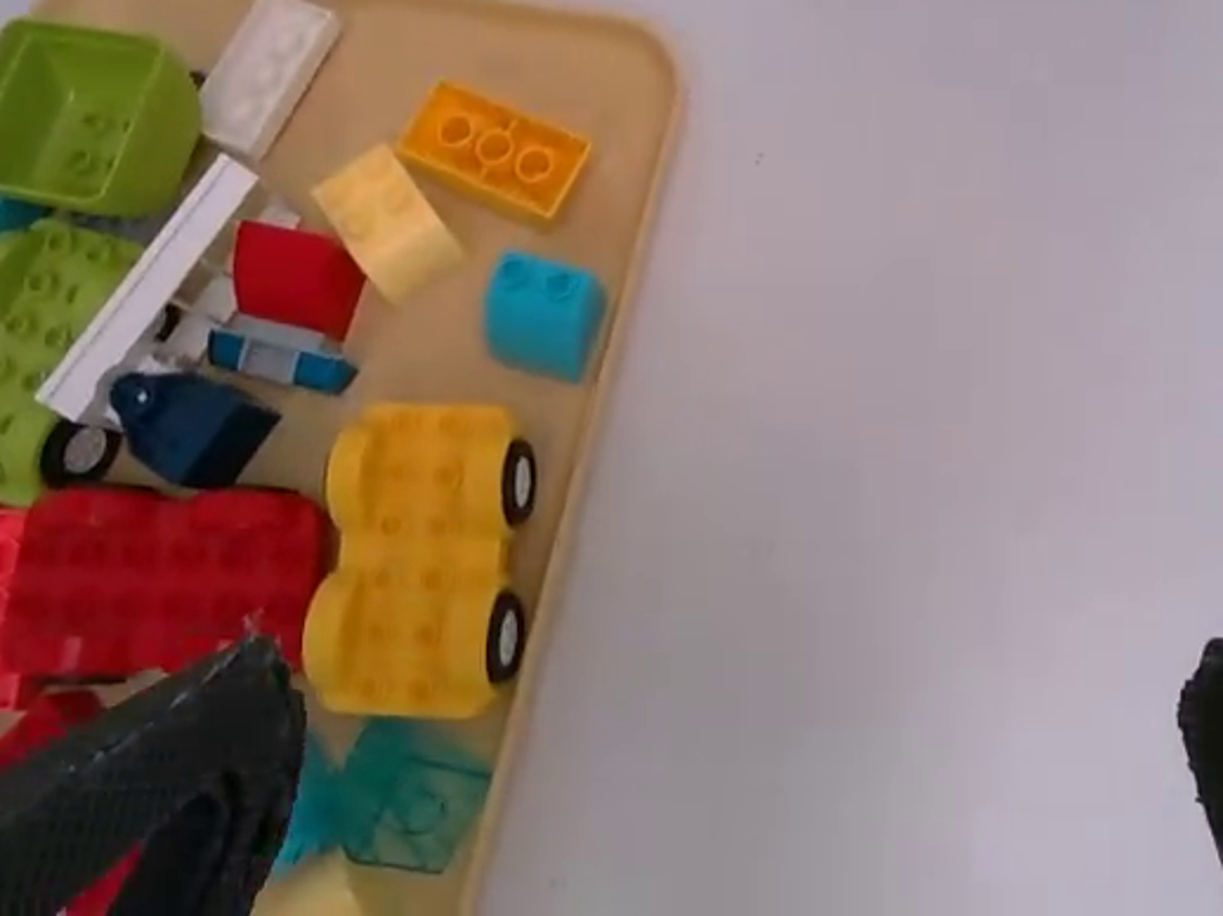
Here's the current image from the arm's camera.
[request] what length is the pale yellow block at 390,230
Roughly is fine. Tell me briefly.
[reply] Around 48 mm long.
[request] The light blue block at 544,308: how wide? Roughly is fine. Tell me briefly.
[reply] I'd put it at 39 mm.
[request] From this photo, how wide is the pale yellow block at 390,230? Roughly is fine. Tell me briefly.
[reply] 31 mm, roughly.
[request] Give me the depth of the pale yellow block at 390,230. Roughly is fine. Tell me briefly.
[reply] The depth is 317 mm.
